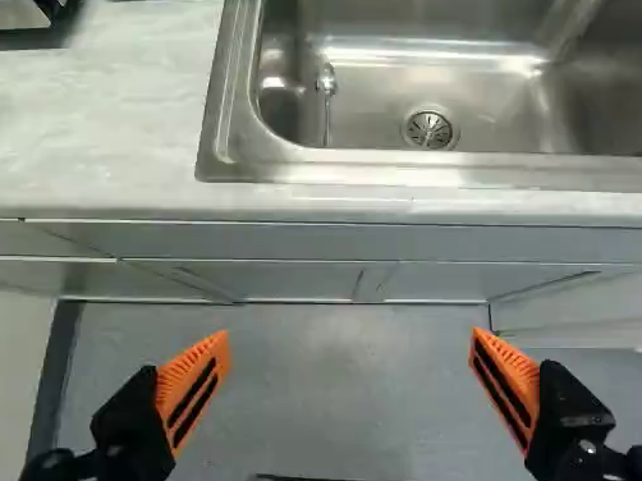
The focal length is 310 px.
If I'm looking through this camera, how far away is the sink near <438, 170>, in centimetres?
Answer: The sink near <438, 170> has a depth from the camera of 30.9 cm.
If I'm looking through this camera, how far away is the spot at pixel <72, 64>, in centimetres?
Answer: The spot at pixel <72, 64> has a depth from the camera of 38.7 cm.
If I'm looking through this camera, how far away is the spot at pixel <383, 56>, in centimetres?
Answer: The spot at pixel <383, 56> has a depth from the camera of 61.8 cm.
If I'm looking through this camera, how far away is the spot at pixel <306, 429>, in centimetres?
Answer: The spot at pixel <306, 429> has a depth from the camera of 97.8 cm.
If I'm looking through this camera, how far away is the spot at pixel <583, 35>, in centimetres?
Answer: The spot at pixel <583, 35> has a depth from the camera of 51.0 cm.
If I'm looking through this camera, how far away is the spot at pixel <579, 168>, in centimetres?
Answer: The spot at pixel <579, 168> has a depth from the camera of 30.3 cm.
